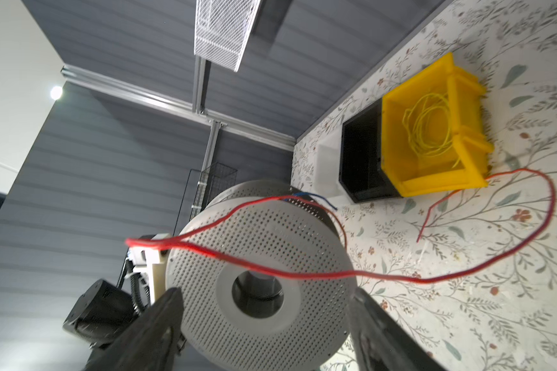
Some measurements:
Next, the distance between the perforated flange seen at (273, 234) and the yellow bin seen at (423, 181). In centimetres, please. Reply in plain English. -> Best guess: 28.8 cm.
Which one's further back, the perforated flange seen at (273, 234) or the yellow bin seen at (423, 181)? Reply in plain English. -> My answer is the yellow bin.
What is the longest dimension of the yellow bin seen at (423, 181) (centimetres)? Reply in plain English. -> It comes to about 18.4 cm.
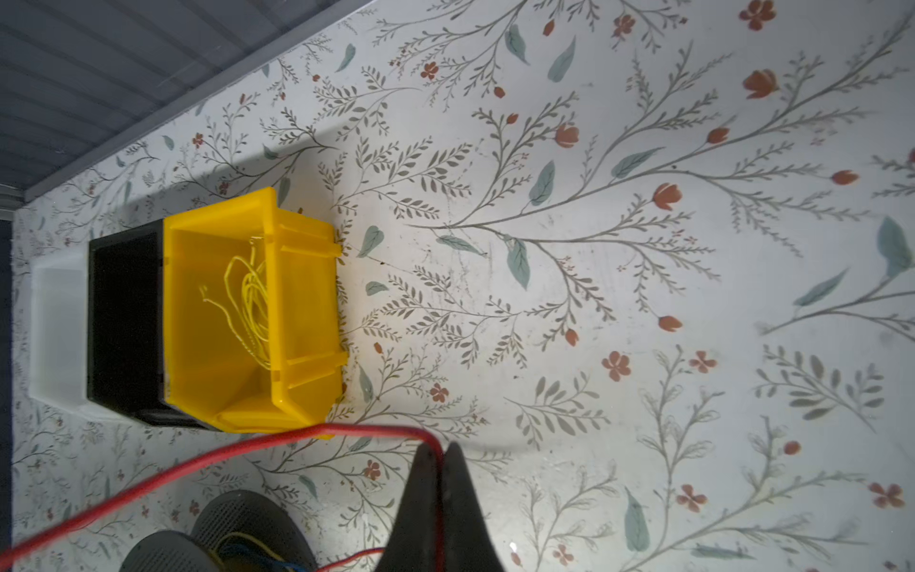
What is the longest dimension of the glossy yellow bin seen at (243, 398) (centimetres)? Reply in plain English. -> It comes to about 18.7 cm.
